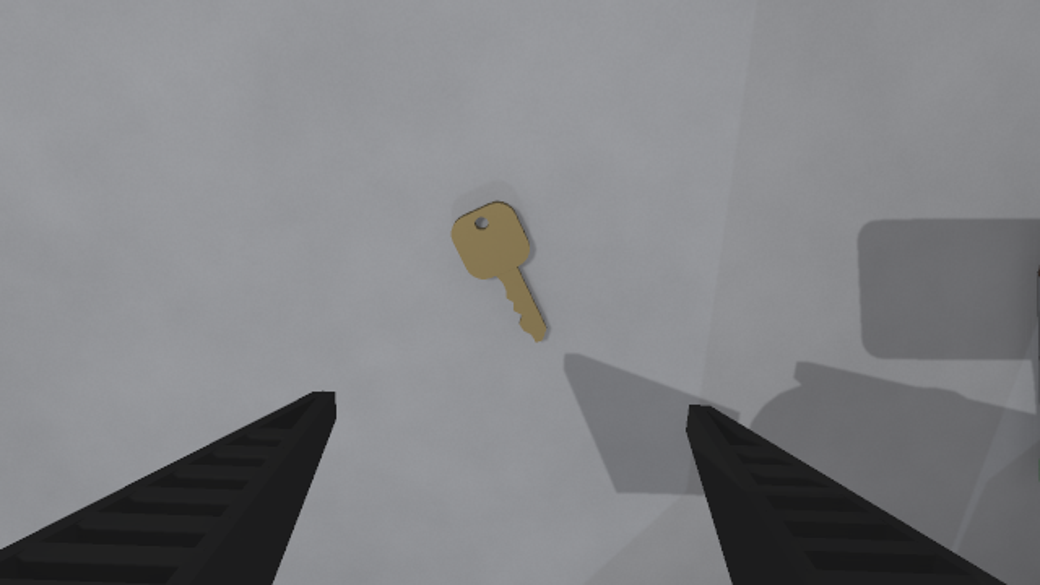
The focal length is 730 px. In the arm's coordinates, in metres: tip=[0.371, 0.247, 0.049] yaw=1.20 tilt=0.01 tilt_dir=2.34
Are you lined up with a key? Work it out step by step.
Key: at (499, 257)
Going straight down, the gripper lands at: (515, 271)
Offset right in the image ~ -0.005 m
Offset up in the image ~ 0.005 m
Image right, in the arm's axes = (cos(yaw), sin(yaw)) = (cos(1.20), sin(1.20)) = (0.362, 0.932)
Image up, in the arm's axes = (-sin(yaw), cos(yaw)) = (-0.932, 0.362)
Move = offset right * image right + offset up * image up = -0.005 * (0.362, 0.932) + 0.005 * (-0.932, 0.362) = (-0.006, -0.003) m
Goal = tip + move = (0.371, 0.247) + (-0.006, -0.003) = (0.365, 0.244) m
Distance to move = sqrt((-0.006)**2 + (-0.003)**2) = 0.007 m
Lined up (within 0.02 m)? 0.007 < 0.02, so yes
